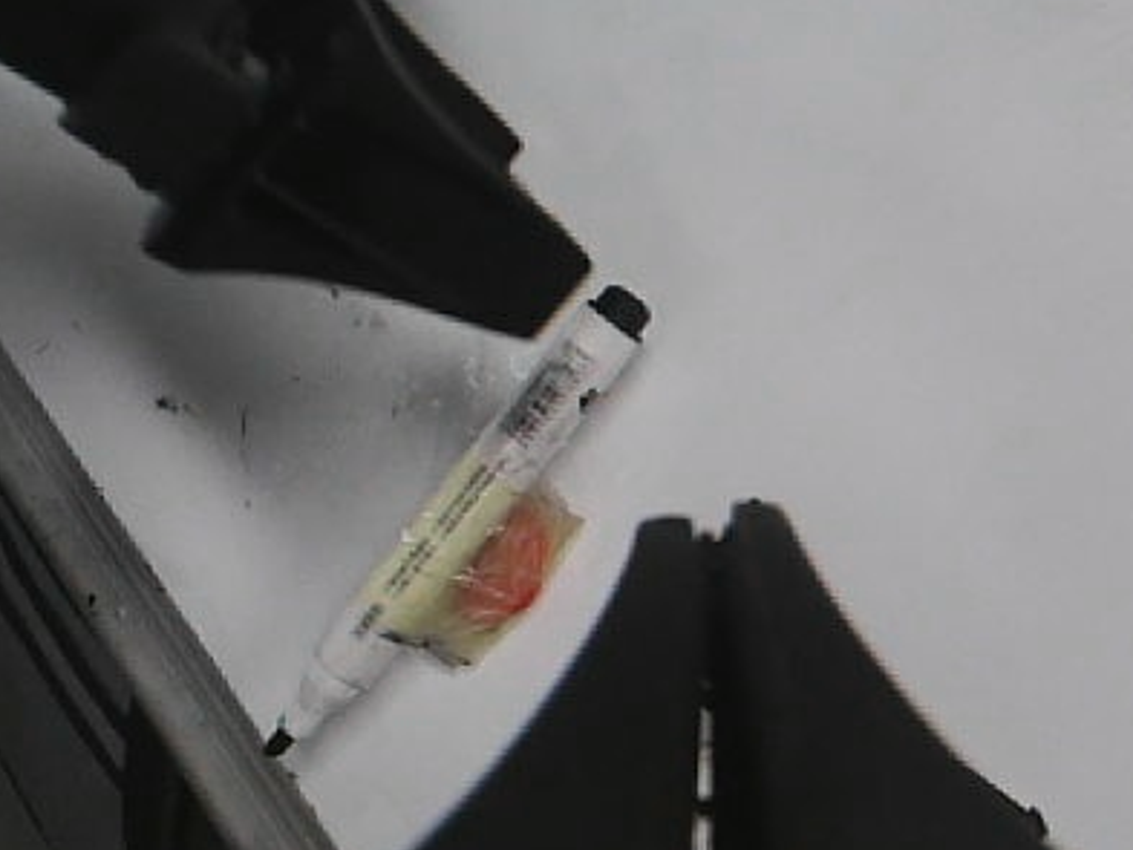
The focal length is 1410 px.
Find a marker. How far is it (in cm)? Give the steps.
Location: (399, 603)
Edge pixels: (289, 746), (633, 298)
Apparent size = √((633 − 289)² + (746 − 298)²) = 565 px
Actual size ≈ 13.6 cm
Depth = focal length × actual size / apparent size = 1410 × 13.6 / 565 = 33.9 cm
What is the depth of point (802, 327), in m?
0.34
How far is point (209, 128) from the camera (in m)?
0.22
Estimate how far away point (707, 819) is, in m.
0.10
